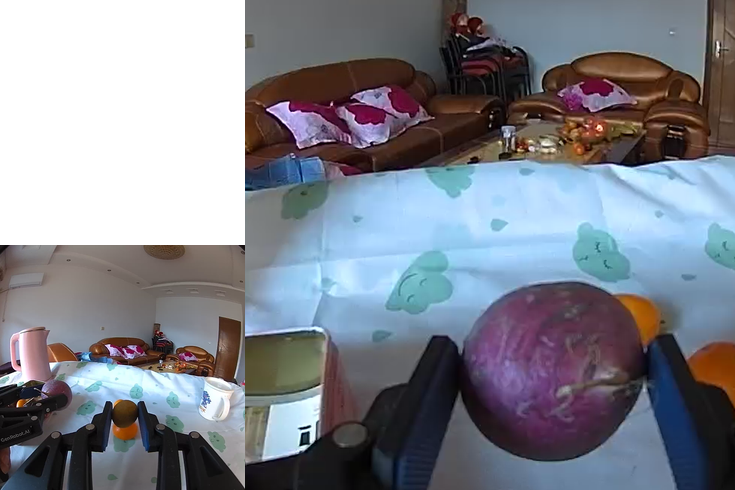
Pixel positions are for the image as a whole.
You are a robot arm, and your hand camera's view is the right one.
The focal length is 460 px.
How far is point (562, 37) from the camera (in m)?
4.112
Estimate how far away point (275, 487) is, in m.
0.063
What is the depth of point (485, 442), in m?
0.202
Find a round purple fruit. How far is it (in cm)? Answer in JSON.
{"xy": [555, 371], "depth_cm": 9.8}
